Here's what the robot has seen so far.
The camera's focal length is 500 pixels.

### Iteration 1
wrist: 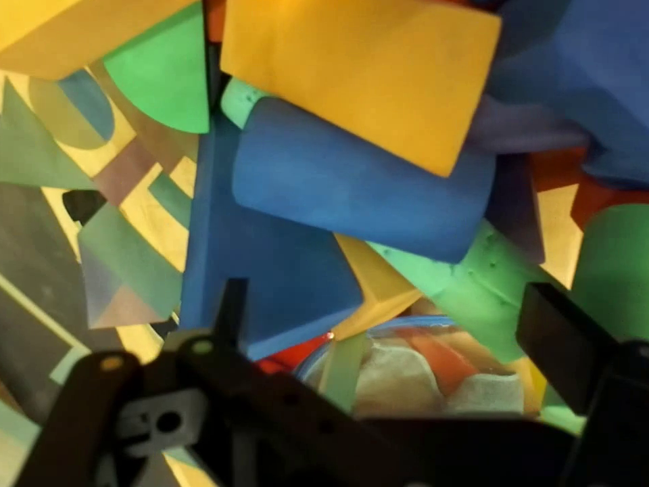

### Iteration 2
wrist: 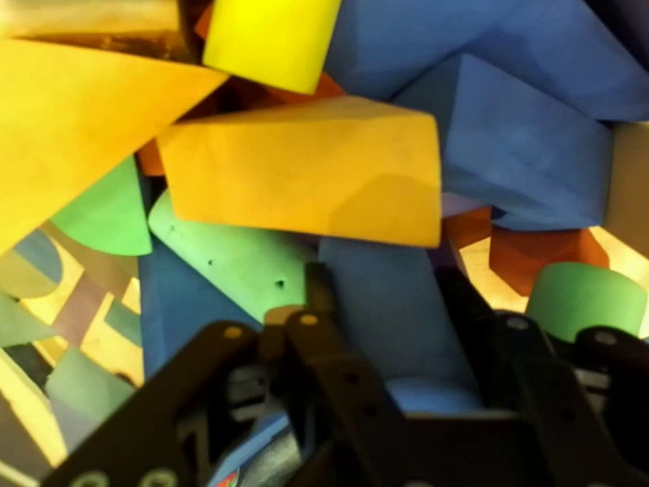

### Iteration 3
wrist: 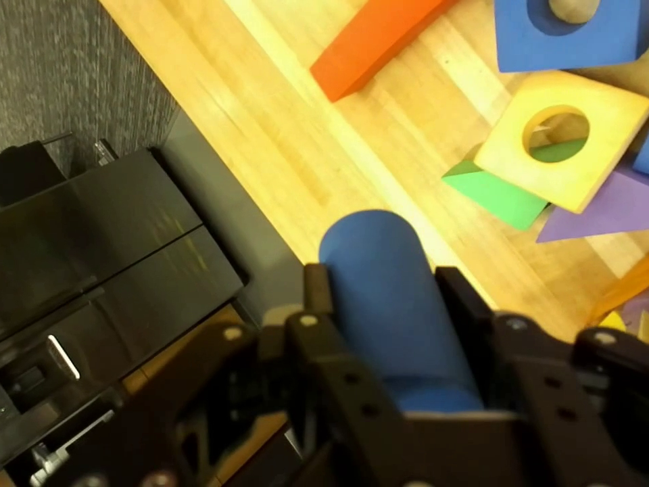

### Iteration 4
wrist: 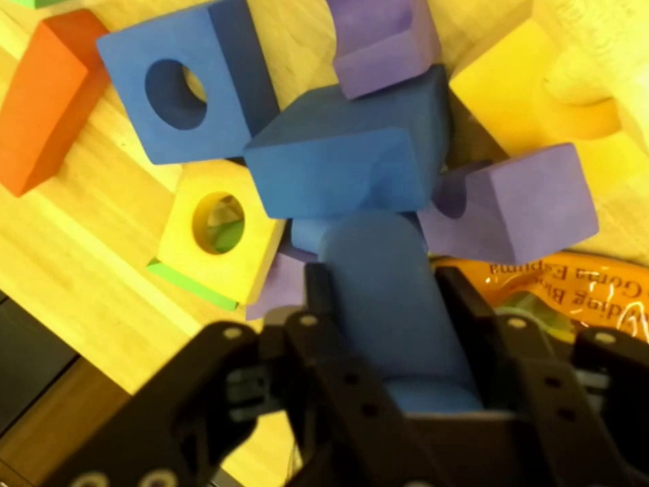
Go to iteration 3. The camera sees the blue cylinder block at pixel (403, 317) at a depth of 140 mm.
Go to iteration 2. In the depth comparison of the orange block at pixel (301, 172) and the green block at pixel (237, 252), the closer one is the orange block.
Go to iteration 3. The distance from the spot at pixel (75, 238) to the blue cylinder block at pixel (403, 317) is 2271 mm.
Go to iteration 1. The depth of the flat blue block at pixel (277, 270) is 187 mm.
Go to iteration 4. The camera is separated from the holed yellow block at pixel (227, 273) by 286 mm.
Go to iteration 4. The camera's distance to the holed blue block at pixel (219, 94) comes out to 246 mm.
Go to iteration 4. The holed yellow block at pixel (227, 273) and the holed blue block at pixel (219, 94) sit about 101 mm from each other.
